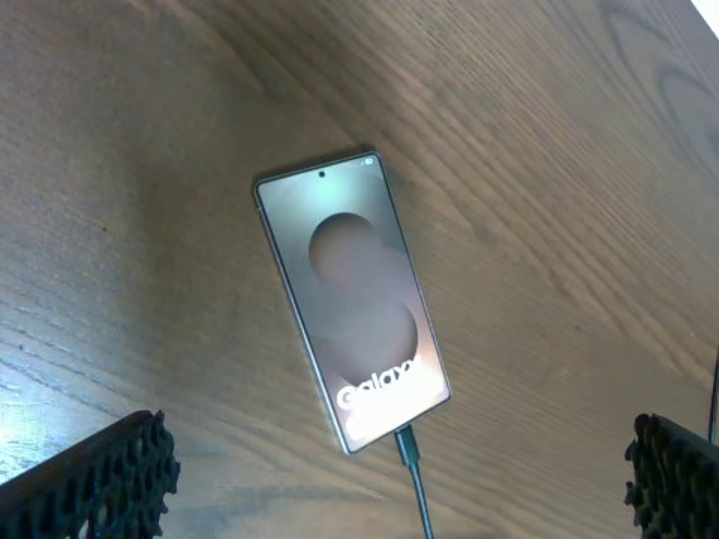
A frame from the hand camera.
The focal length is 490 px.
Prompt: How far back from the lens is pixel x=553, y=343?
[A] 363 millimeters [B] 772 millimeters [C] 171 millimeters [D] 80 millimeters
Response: [A] 363 millimeters

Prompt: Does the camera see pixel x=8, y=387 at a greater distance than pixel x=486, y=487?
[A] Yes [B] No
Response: [B] No

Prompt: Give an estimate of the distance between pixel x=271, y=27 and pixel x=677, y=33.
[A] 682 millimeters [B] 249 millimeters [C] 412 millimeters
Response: [C] 412 millimeters

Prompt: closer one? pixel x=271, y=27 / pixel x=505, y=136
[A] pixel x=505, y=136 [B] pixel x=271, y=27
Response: [B] pixel x=271, y=27

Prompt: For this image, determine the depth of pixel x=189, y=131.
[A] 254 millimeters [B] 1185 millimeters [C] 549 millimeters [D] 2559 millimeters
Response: [A] 254 millimeters

